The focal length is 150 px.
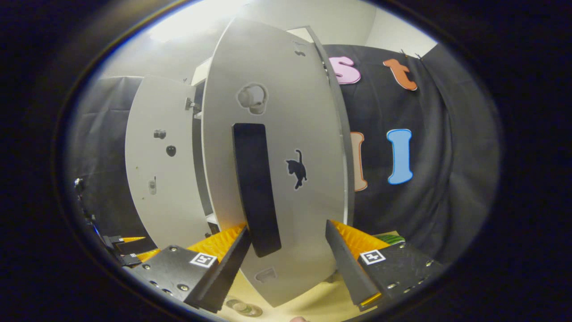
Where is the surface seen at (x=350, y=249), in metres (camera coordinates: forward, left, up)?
(0.081, -0.048, -0.073)

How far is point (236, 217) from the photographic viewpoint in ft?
0.428

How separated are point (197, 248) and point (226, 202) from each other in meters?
0.061

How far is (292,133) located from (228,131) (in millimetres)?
87

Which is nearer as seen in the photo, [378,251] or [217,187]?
[378,251]

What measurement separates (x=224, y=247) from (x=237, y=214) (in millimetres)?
47

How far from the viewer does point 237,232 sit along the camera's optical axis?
0.116m

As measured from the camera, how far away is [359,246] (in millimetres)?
83

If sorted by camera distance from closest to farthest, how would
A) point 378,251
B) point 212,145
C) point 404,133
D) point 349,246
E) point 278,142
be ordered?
point 378,251, point 349,246, point 212,145, point 278,142, point 404,133

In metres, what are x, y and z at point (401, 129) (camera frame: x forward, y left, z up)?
(0.497, -0.555, 0.192)

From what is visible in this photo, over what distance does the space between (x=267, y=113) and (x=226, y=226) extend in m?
0.147

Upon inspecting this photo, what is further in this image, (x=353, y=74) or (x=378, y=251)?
(x=353, y=74)

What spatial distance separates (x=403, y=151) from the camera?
1.660ft

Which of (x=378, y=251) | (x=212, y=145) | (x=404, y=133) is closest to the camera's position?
(x=378, y=251)

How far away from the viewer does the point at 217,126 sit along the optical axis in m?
0.118

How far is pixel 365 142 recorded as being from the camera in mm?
569

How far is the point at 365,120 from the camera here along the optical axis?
0.557 meters

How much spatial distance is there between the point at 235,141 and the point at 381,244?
15.5 cm

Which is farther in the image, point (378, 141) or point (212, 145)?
point (378, 141)

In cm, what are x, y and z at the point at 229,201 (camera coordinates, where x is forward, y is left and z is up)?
(12.6, 5.5, -4.1)

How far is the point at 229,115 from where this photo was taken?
0.413 ft

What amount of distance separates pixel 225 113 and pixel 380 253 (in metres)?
0.185

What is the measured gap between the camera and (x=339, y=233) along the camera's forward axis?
0.109 m
